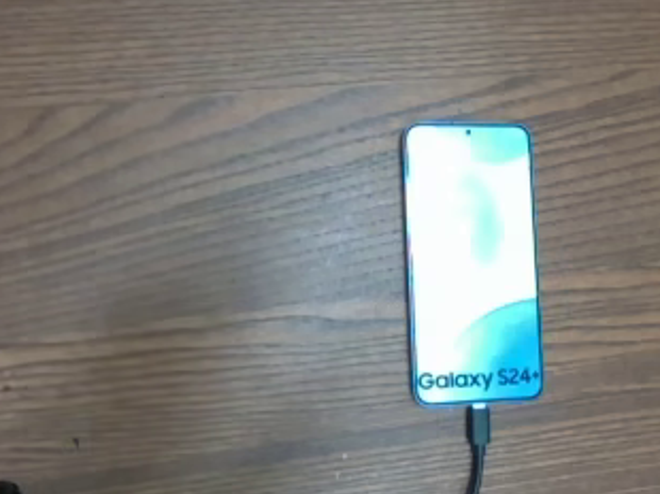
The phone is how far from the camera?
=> Approximately 39.8 cm
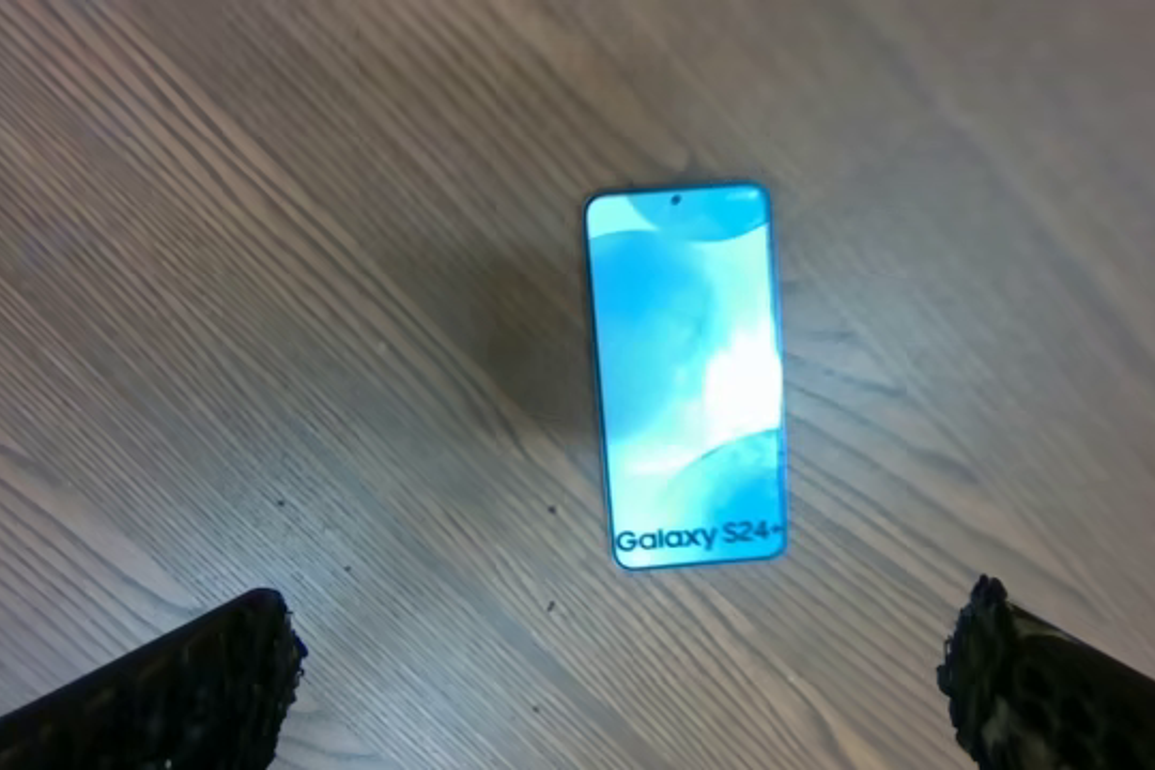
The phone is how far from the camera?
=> Approximately 27.7 cm
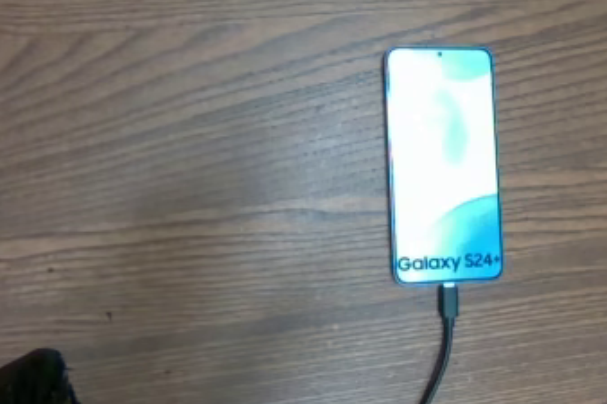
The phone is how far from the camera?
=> Approximately 39.8 cm
